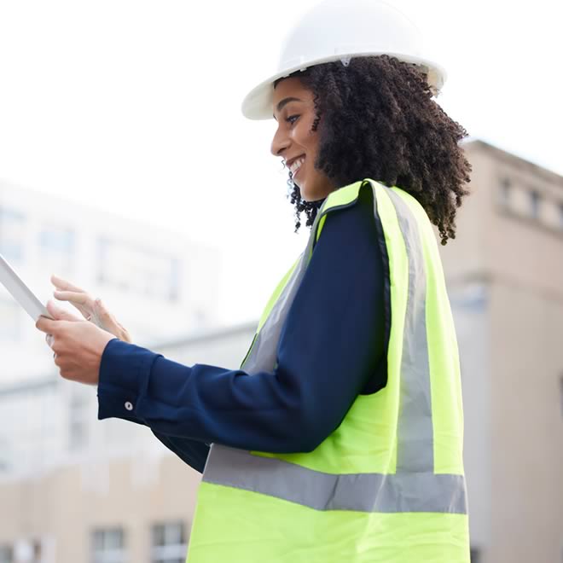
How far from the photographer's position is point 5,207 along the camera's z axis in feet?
131

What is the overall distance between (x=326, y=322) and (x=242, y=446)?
8.3 inches

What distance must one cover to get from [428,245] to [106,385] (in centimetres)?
55

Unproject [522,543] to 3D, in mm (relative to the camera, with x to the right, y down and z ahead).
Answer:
(3837, 4177, 18297)

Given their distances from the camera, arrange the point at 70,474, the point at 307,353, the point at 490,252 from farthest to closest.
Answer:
the point at 70,474 → the point at 490,252 → the point at 307,353

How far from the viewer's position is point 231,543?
1.63m

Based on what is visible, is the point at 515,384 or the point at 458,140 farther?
the point at 515,384

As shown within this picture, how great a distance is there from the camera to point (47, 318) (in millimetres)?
1711

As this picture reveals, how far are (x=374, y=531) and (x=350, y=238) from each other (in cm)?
42

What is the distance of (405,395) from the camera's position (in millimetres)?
1688

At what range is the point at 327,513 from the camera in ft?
5.28

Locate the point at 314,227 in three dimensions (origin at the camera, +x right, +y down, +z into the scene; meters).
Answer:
(0.05, -0.08, 1.74)

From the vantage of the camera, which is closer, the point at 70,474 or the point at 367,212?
the point at 367,212

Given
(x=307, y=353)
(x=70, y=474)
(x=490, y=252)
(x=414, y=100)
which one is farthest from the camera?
(x=70, y=474)

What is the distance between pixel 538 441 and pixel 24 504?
46.7ft

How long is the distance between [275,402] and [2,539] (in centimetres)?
2846

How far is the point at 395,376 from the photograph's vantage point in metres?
1.64

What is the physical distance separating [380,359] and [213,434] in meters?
0.27

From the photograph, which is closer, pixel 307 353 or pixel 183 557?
pixel 307 353

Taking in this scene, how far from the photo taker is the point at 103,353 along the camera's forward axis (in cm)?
166

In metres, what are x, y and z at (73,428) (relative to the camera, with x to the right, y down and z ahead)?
(-4.81, 3.41, 26.61)

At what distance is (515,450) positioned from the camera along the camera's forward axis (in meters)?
18.6

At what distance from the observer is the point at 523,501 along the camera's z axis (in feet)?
60.8
